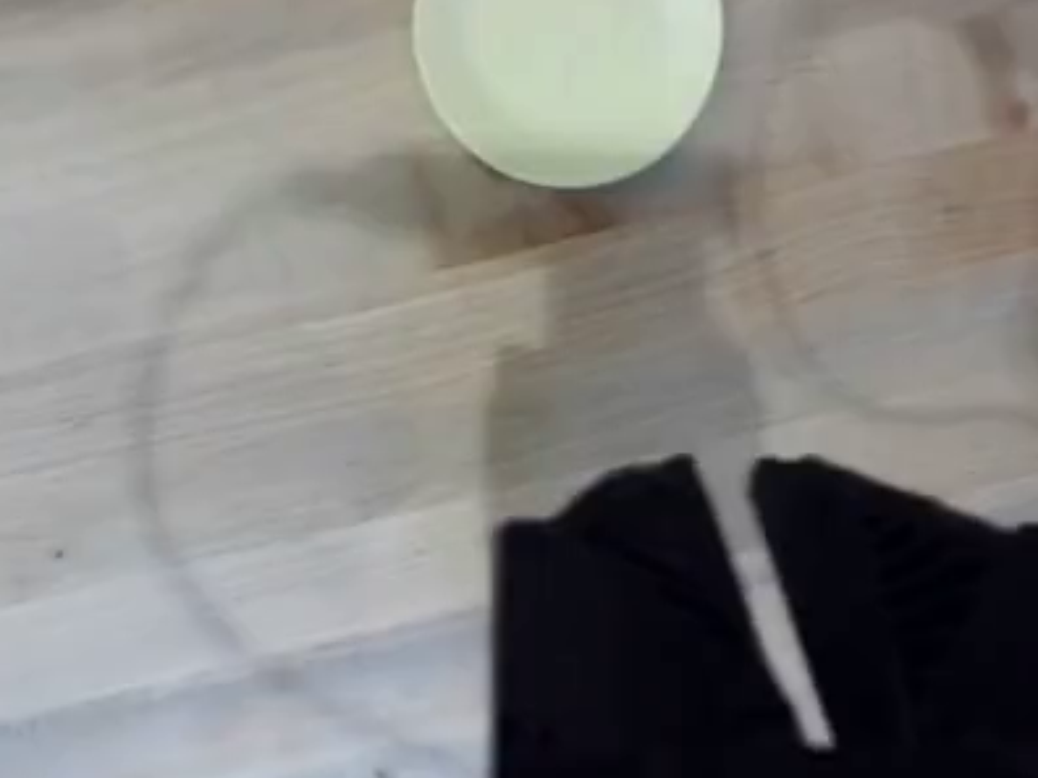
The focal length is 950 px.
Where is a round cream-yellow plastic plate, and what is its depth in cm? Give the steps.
Location: (570, 17)
Opposite edges: (418, 58), (719, 58)
Size in pixels = 719 − 418 = 301 px
Actual size ≈ 11.3 cm
Depth = focal length × actual size ÷ size in pixels = 950 × 11.3 ÷ 301 = 35.7 cm
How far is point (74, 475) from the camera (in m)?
0.38
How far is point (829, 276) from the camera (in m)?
0.38
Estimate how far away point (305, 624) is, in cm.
39.3
